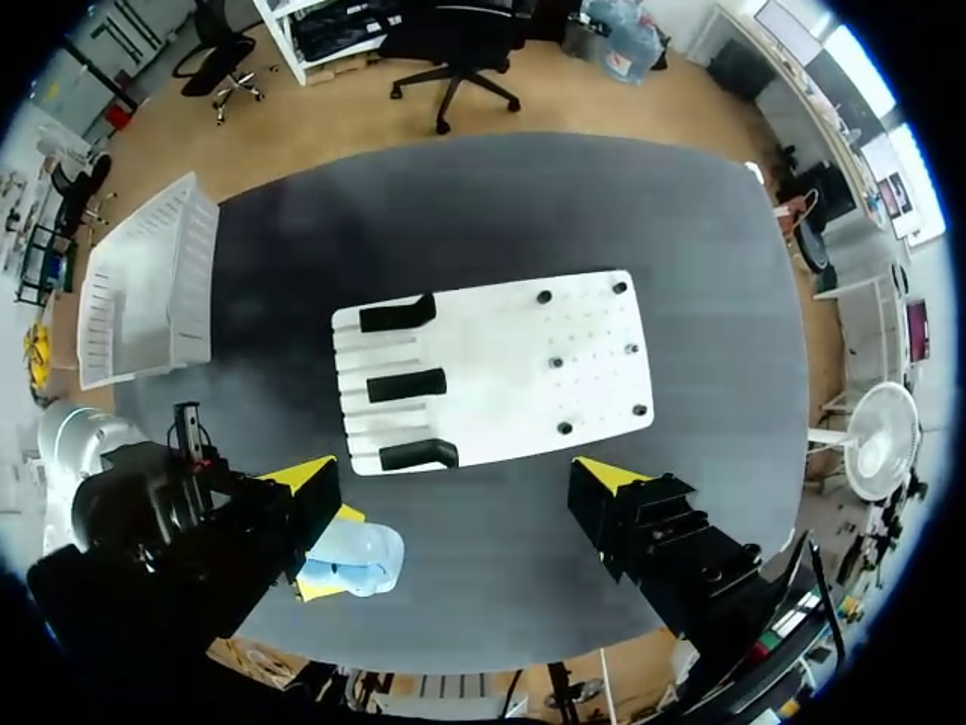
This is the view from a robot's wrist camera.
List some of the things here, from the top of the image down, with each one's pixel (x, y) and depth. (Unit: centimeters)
- white plastic board: [559, 363], 27.4 cm
- large water bottle: [363, 559], 9.5 cm

